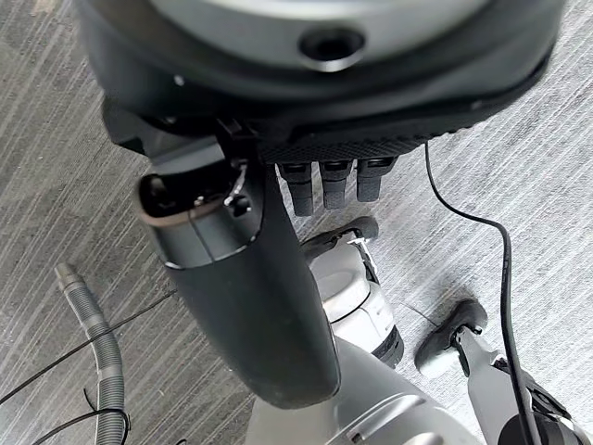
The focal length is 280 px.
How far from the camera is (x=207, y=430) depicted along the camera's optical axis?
71.4 cm

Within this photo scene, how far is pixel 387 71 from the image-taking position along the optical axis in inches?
1.78

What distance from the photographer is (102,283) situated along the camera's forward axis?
2.227 feet

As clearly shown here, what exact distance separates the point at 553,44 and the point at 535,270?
2.322ft

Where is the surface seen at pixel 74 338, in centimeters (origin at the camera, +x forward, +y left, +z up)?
(71.5, 55.9, -26.8)

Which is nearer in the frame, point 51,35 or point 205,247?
point 205,247

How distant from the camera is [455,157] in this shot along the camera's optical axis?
1.837 ft

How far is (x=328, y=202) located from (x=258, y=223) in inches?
4.88

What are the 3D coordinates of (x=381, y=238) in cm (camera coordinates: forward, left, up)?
(59.9, -18.4, -1.2)

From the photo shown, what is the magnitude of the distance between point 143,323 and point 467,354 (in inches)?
28.23

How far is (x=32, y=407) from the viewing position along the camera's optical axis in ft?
2.526

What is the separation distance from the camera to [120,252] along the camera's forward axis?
66.0 centimetres

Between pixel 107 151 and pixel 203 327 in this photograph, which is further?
pixel 107 151

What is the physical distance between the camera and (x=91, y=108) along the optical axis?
1.994ft

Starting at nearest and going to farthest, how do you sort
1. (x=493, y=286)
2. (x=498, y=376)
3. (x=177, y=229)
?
(x=177, y=229)
(x=498, y=376)
(x=493, y=286)

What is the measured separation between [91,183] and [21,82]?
26.7cm

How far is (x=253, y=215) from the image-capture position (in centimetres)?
6.8

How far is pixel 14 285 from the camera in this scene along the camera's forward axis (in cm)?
70.9

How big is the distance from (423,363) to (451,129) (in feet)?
2.257

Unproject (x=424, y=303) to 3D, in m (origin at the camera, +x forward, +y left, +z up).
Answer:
(0.614, -0.283, -0.154)

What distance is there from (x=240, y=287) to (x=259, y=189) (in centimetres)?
2.6

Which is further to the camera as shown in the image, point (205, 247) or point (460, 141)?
point (460, 141)

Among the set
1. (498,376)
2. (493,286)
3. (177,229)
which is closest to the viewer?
(177,229)
